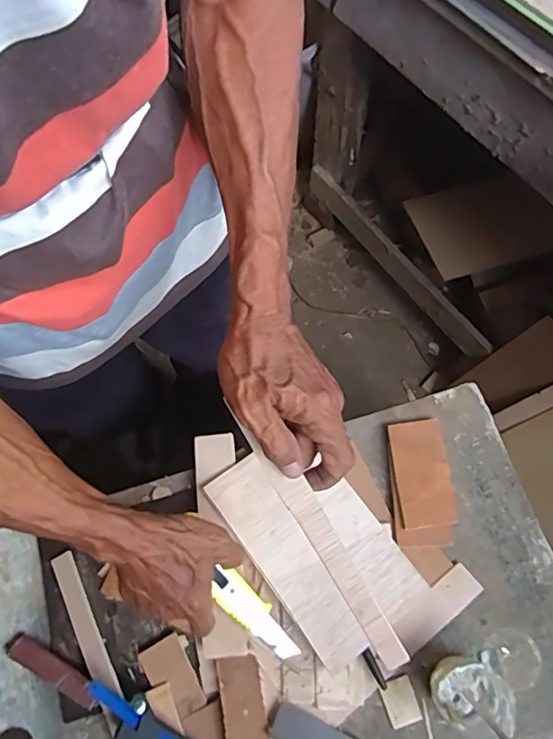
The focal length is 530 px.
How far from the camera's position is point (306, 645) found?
19.92 inches

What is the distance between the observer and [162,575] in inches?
16.65

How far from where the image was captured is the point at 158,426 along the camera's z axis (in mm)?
1126

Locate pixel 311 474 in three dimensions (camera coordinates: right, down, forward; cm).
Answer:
(2.4, 7.3, 36.4)

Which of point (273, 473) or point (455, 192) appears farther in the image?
point (455, 192)

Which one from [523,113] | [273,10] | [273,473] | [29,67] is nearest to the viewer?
[29,67]

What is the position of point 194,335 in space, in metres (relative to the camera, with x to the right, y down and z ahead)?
(-0.103, -0.043, 0.659)

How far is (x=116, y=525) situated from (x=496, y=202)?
1.14 m

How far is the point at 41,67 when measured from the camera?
219 millimetres

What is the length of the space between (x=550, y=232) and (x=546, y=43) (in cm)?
65.7

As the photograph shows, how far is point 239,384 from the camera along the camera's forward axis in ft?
1.08

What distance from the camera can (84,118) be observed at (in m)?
0.26

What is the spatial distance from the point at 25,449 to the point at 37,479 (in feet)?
0.07

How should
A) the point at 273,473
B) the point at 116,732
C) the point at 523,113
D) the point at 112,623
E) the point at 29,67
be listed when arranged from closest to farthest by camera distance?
the point at 29,67, the point at 273,473, the point at 116,732, the point at 112,623, the point at 523,113

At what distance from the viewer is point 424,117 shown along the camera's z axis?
1.23m

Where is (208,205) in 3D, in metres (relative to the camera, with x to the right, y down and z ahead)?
(-0.060, -0.144, 0.465)

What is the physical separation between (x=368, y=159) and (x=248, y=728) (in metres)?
1.26

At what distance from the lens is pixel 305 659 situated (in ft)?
1.65

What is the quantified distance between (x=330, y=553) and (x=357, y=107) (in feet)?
3.10

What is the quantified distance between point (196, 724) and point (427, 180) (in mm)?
1210

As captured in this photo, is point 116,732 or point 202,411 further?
point 202,411

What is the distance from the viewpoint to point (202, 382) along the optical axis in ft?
3.76

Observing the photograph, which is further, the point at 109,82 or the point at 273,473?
the point at 273,473
